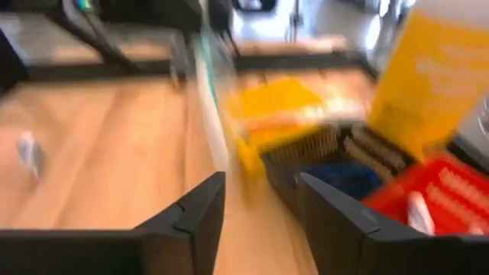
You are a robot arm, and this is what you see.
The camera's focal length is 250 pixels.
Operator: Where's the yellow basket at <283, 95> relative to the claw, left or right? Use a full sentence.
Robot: To bring the tool in line with the yellow basket at <283, 95>, nudge it right.
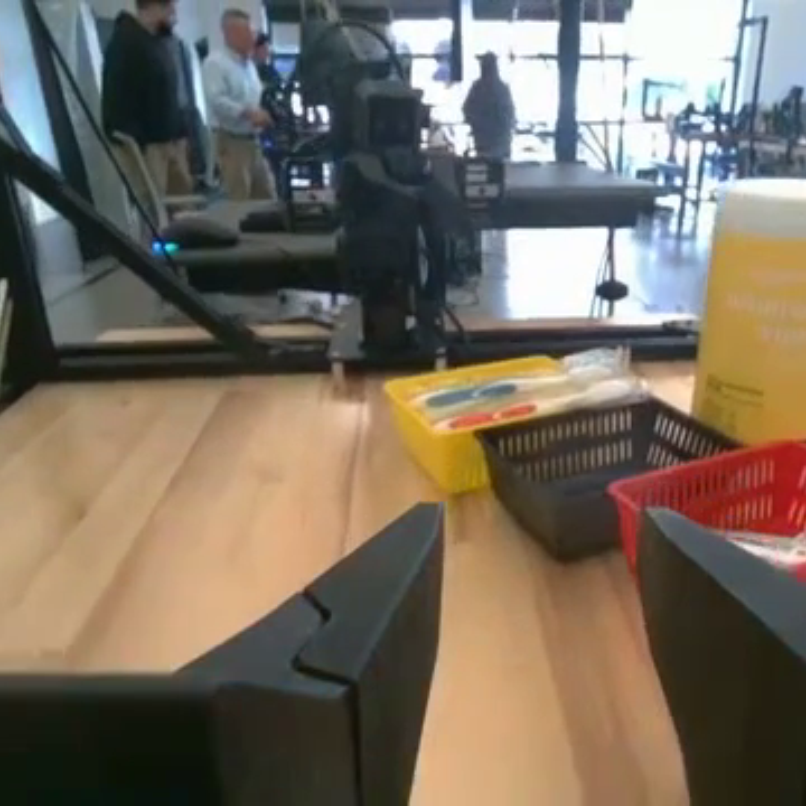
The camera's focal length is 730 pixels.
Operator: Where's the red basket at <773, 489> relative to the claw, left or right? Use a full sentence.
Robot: To bring the tool in line with the red basket at <773, 489>, nudge it right.
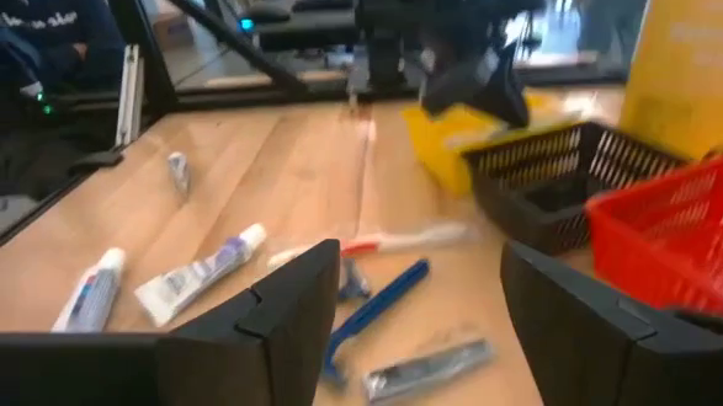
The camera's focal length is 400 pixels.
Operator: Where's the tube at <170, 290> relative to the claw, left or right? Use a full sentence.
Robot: To bring the tool in line with the tube at <170, 290>, nudge it left.
